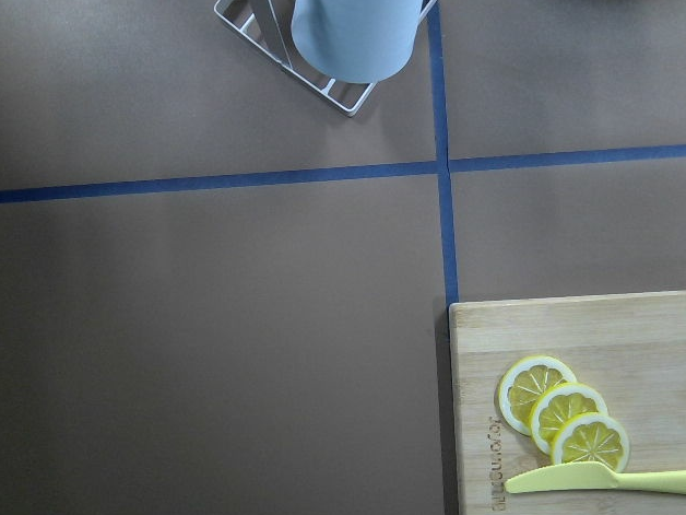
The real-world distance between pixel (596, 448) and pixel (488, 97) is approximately 27 centimetres.
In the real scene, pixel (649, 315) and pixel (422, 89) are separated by 24 centimetres, point to point.
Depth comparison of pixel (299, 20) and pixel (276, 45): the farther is pixel (276, 45).
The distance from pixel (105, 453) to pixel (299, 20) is 34 centimetres.
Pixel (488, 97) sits 39 centimetres from the camera.
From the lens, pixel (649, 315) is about 37 centimetres away.
